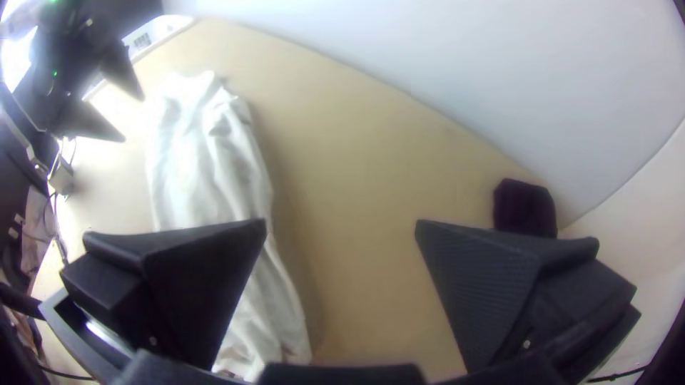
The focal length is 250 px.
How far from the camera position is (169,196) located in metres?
0.29

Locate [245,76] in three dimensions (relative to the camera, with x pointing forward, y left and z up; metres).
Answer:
(0.504, 0.222, 0.198)

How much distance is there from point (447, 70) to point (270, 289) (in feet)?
1.91

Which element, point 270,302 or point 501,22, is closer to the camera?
point 270,302

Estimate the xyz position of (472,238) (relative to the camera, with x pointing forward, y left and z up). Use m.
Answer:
(0.067, -0.040, -0.024)

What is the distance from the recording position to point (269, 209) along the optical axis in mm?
322

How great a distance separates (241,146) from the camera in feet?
1.17

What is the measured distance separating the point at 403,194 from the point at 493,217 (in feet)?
0.61

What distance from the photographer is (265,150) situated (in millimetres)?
400

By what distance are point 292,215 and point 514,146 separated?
23.32 inches

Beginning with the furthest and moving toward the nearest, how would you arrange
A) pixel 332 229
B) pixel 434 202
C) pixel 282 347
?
pixel 434 202
pixel 332 229
pixel 282 347

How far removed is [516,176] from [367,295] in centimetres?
41.9

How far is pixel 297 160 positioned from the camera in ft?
1.31

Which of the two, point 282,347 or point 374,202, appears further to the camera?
point 374,202

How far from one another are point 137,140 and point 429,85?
0.70 m

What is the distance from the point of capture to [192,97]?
44.7 cm

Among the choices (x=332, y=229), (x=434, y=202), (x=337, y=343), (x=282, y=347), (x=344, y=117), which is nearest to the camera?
(x=282, y=347)

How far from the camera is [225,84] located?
1.580ft

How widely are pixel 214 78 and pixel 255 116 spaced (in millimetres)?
175

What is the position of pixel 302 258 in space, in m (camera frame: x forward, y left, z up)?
(0.313, 0.055, -0.129)

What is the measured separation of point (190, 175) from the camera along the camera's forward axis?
30.5cm

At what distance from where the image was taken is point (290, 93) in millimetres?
486

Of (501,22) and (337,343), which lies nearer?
(337,343)
